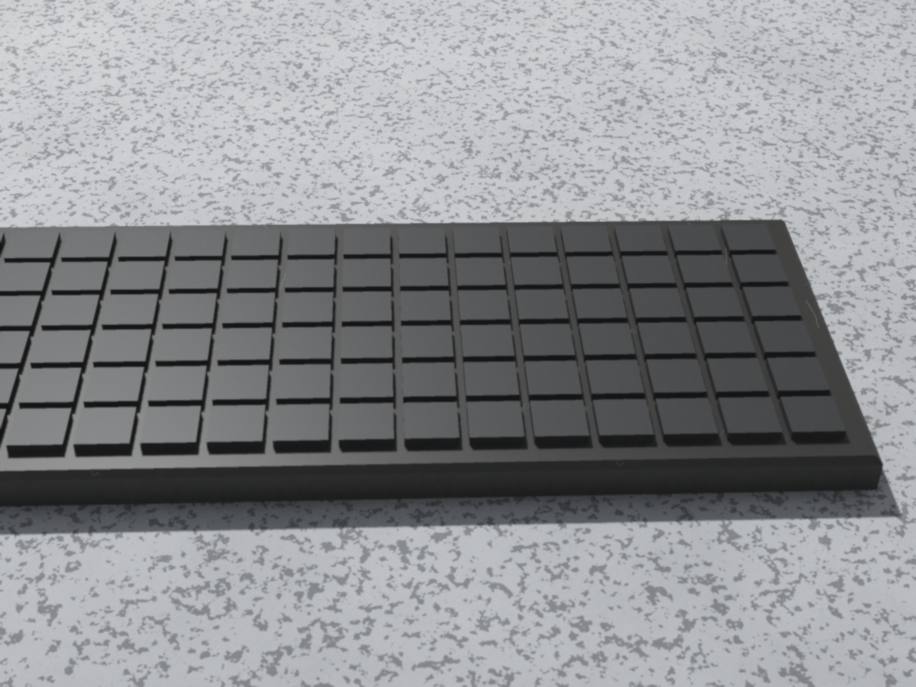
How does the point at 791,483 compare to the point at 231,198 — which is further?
the point at 231,198

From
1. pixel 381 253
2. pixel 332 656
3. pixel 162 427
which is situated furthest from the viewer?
pixel 381 253

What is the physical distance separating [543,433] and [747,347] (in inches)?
3.10

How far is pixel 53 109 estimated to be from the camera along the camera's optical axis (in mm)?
611

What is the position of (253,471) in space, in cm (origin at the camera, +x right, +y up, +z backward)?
(-5.8, -3.7, -42.1)

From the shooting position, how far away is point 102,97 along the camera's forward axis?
0.62 m

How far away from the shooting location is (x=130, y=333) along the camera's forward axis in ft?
1.52

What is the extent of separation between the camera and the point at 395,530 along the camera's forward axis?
0.42 meters

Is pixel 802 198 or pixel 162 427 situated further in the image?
pixel 802 198

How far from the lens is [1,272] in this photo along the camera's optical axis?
48.9cm

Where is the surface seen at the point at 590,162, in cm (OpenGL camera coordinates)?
(5.3, 7.2, -58.6)

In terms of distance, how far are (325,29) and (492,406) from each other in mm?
295

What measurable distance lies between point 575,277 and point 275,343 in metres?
0.10

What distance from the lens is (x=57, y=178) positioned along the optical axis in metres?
0.57

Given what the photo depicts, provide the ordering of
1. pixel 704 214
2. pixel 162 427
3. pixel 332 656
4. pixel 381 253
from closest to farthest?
pixel 332 656, pixel 162 427, pixel 381 253, pixel 704 214

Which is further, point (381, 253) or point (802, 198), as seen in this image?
point (802, 198)

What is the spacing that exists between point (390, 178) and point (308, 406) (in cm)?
16.0

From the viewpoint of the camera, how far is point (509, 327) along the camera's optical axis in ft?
1.54

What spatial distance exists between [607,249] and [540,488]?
0.11 m

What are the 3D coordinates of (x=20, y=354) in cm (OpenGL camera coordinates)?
(-13.5, -0.3, -45.5)

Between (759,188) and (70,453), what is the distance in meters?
0.29

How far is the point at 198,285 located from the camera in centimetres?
48.5

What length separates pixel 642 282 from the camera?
492 millimetres
